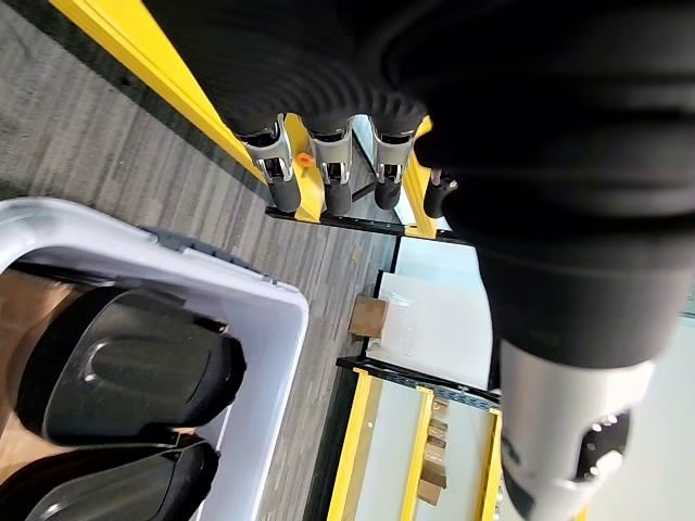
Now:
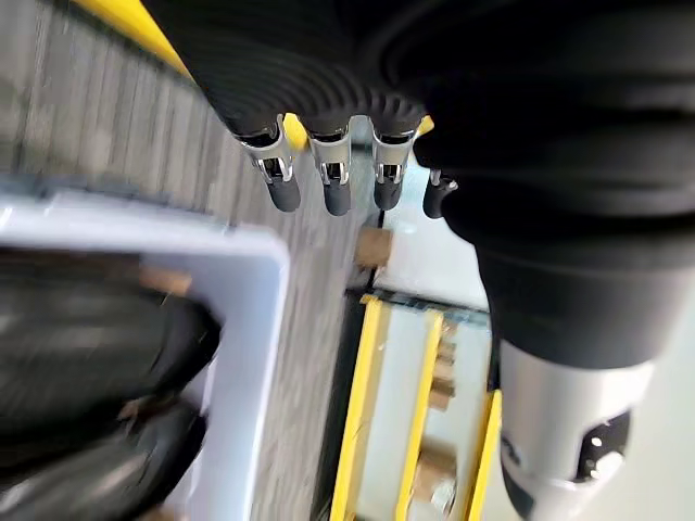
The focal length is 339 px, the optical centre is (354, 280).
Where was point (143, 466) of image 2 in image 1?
[162, 494]
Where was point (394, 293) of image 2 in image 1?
[386, 367]
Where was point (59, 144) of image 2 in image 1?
[122, 207]
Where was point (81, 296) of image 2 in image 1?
[161, 321]
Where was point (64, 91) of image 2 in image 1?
[134, 167]
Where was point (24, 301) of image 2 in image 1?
[127, 317]
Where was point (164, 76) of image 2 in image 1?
[212, 160]
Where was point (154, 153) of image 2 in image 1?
[193, 221]
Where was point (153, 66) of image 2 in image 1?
[205, 154]
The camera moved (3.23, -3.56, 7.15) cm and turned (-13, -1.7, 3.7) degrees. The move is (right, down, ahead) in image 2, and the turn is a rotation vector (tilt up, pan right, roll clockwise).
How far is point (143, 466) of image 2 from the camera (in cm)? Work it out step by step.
In image 1: (162, 494)
Lens distortion: small
Corrected for the turn = (162, 494) rotated by (13, 1.7, -3.7) degrees = (205, 406)
Shift in x = 205 − 143 = 62 px
Pixels from centre = 205 − 354 = -149 px
Depth = (focal length × move right − pixels from centre × move ahead) / shift = (339 × 3.23 − (-149) × 7.15) / 62 = (1094.97 − (-1065.35)) / 62 = 2160.32 / 62 = 34.8 cm
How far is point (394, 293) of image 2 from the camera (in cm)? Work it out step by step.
In image 1: (386, 367)
Lens distortion: small
Corrected for the turn = (386, 367) rotated by (13, 1.7, -3.7) degrees = (398, 286)
Shift in y = 286 − 293 = -7 px, too small to triangulate
Depth by eye ≈ 187.7 cm
